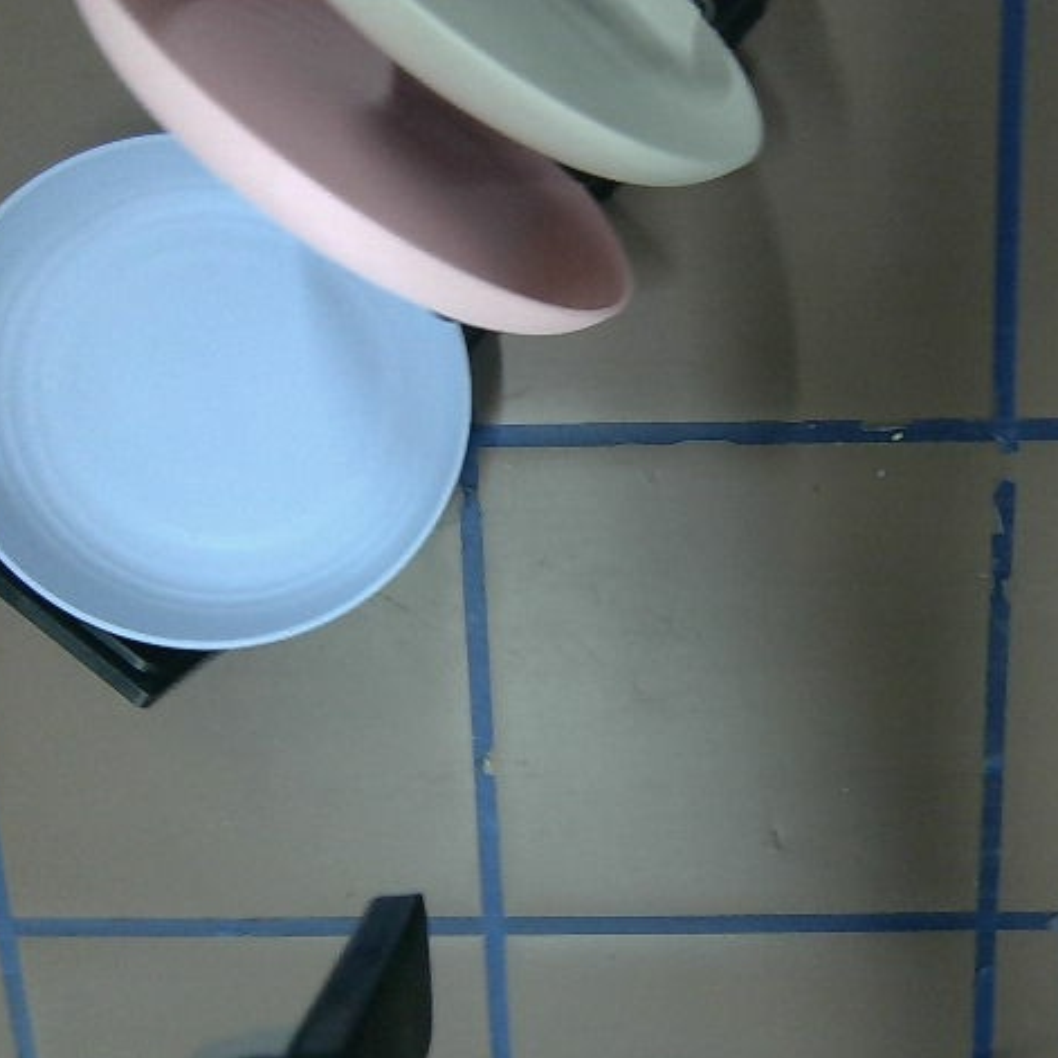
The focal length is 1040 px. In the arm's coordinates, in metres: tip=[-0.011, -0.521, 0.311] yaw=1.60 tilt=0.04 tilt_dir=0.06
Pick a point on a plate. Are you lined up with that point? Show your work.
Plate: pixel (198, 430)
Spot straight below the gripper: (688, 561)
Offset right in the image ≈ -0.204 m
Offset up in the image ≈ 0.065 m
Image right, in the arm's axes = (cos(yaw), sin(yaw)) = (cos(1.60), sin(1.60)) = (-0.029, 1.000)
Image up, in the arm's axes = (-sin(yaw), cos(yaw)) = (-1.000, -0.029)
Move = offset right × image right + offset up × image up = -0.204 × (-0.029, 1.000) + 0.065 × (-1.000, -0.029) = (-0.059, -0.206) m
Target = tip + move = (-0.011, -0.521) + (-0.059, -0.206) = (-0.070, -0.727) m
Distance to move = √((-0.059)² + (-0.206)²) = 0.214 m
Lined up (within 0.02 m)? 0.214 ≥ 0.02, so no
